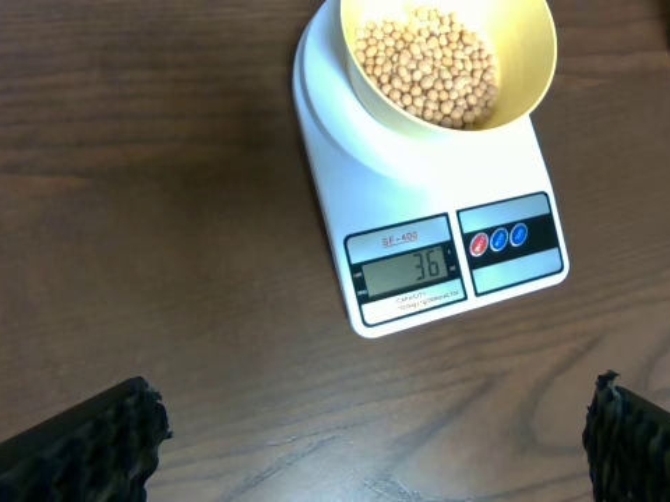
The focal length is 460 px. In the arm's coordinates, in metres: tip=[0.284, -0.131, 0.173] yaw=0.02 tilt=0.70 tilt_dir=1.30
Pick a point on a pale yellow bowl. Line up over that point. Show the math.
Pale yellow bowl: pixel (512, 23)
Spot straight below the gripper: (305, 372)
Offset right in the image ≈ 0.106 m
Offset up in the image ≈ 0.201 m
Image right, in the arm's axes = (cos(yaw), sin(yaw)) = (cos(0.02), sin(0.02)) = (1.000, 0.020)
Image up, in the arm's axes = (-sin(yaw), cos(yaw)) = (-0.020, 1.000)
Move = offset right · image right + offset up · image up = 0.106 · (1.000, 0.020) + 0.201 · (-0.020, 1.000) = (0.102, 0.203) m
Target = tip + move = (0.284, -0.131) + (0.102, 0.203) = (0.386, 0.072) m
Length of the move = √(0.102² + 0.203²) = 0.227 m
Lined up already (within 0.02 m)? 0.227 ≥ 0.02, so no
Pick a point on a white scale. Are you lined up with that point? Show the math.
White scale: pixel (438, 207)
Spot straight below the gripper: (305, 372)
Offset right in the image ≈ 0.074 m
Offset up in the image ≈ 0.099 m
Image right, in the arm's axes = (cos(yaw), sin(yaw)) = (cos(0.02), sin(0.02)) = (1.000, 0.020)
Image up, in the arm's axes = (-sin(yaw), cos(yaw)) = (-0.020, 1.000)
Move = offset right · image right + offset up · image up = 0.074 · (1.000, 0.020) + 0.099 · (-0.020, 1.000) = (0.072, 0.100) m
Target = tip + move = (0.284, -0.131) + (0.072, 0.100) = (0.356, -0.031) m
Length of the move = √(0.072² + 0.100²) = 0.123 m
Lined up (within 0.02 m)? 0.123 ≥ 0.02, so no
